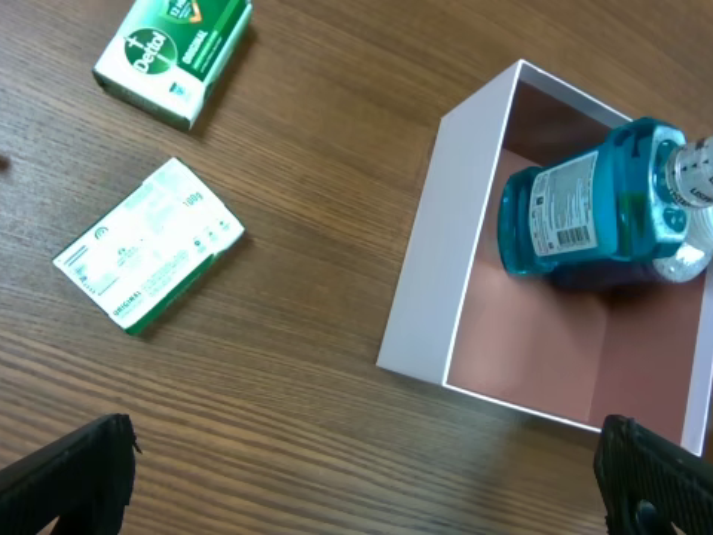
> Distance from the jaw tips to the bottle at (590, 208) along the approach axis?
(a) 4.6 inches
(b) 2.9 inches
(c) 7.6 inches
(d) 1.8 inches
c
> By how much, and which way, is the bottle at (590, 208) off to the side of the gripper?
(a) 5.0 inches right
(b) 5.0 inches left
a
